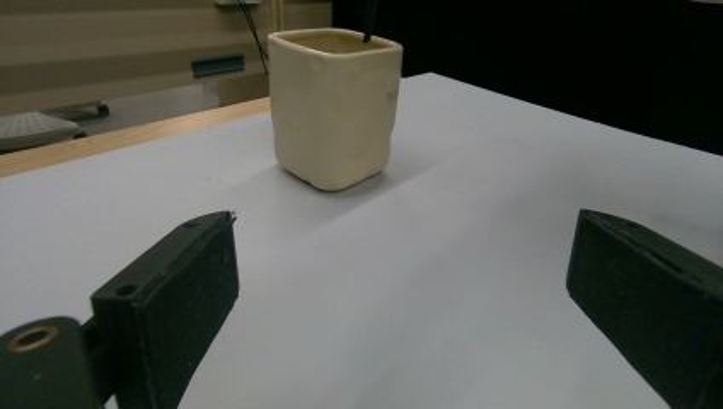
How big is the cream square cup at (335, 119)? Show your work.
True size ≈ 13.6 cm
Edges: (335, 28), (335, 190)
Apparent size = 190 - 28 = 162 px
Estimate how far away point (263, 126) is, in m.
0.402
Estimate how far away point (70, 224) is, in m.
0.246
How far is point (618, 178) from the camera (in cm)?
35.6
